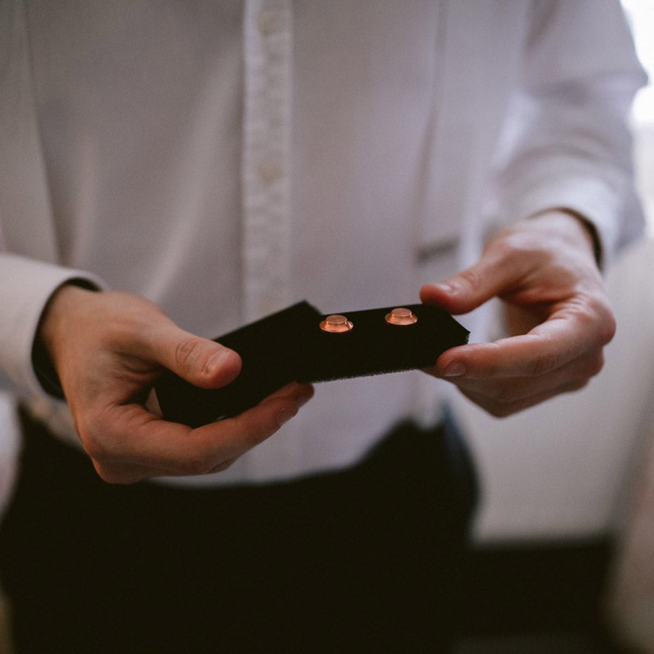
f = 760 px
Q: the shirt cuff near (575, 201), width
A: 0.070 m
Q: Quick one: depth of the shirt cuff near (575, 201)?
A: 0.451 m
